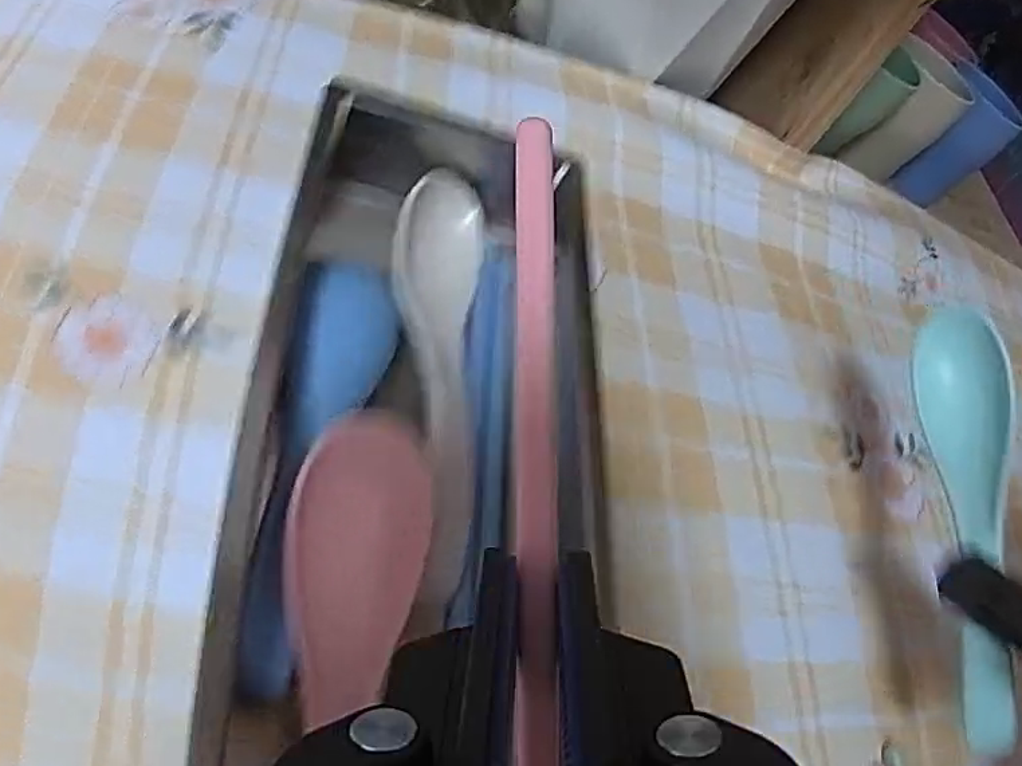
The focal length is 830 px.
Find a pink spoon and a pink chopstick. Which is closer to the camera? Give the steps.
Pink spoon: at (362, 494), depth ~ 20.6 cm
Pink chopstick: at (534, 444), depth ~ 13.4 cm
Compare the depths: 13.4 < 20.6
Closer: pink chopstick
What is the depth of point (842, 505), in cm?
31.6
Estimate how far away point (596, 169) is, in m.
0.370
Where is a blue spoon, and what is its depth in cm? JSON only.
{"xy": [958, 360], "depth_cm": 25.7}
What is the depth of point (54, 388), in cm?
20.6
